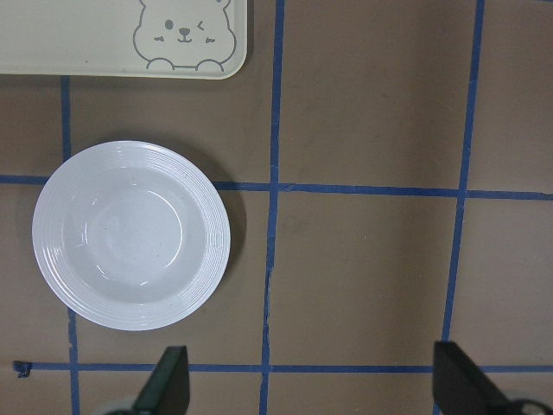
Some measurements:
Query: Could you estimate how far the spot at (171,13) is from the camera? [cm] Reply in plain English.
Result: The distance from the camera to the spot at (171,13) is 45.3 centimetres.
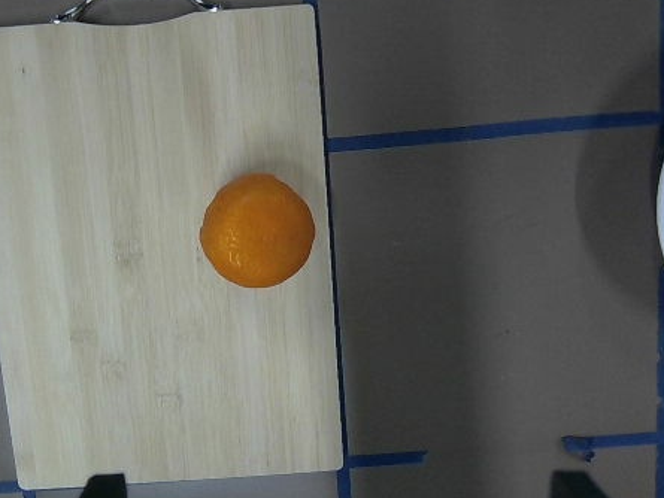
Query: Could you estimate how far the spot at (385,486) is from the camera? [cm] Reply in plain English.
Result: The distance from the camera to the spot at (385,486) is 53.3 centimetres.
